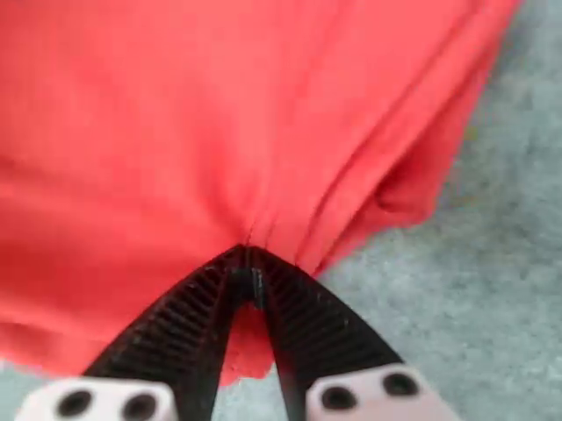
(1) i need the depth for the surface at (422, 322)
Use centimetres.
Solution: approx. 13.8 centimetres
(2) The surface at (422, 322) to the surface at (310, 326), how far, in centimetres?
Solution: approx. 6.1 centimetres
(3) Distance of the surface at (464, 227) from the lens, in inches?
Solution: approx. 4.7 inches
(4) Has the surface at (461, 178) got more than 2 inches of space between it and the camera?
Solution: yes
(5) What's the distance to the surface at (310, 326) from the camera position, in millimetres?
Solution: approx. 95 millimetres
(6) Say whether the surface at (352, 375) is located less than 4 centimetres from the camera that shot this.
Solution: no
